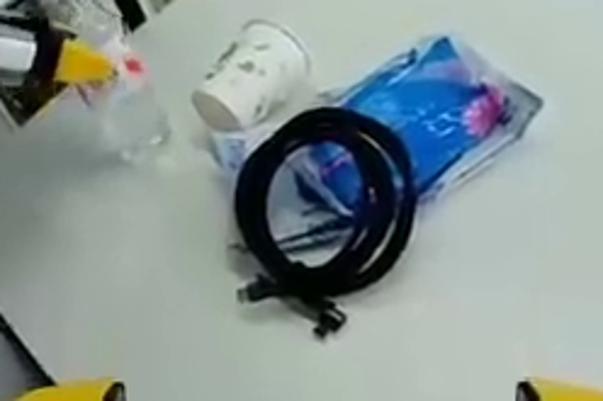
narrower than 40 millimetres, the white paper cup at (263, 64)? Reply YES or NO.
NO
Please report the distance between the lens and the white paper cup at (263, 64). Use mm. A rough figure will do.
391
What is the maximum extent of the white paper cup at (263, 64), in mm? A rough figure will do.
97
